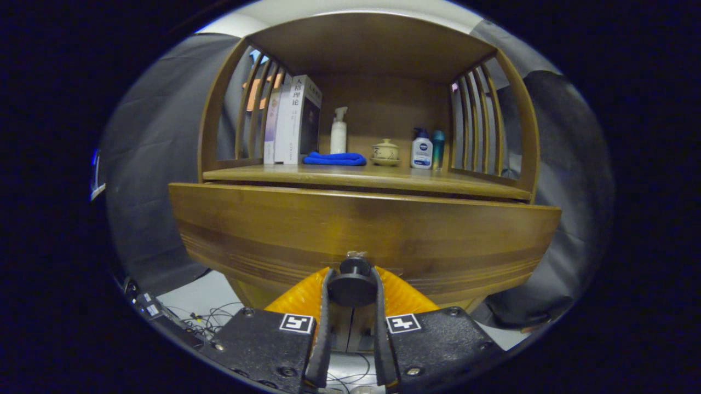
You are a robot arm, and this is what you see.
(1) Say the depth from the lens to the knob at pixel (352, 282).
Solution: About 10.5 cm from the camera.
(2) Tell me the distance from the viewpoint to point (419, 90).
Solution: It's about 43.6 cm away.
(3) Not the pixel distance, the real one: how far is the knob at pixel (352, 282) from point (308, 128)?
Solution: Looks like 42.4 cm.
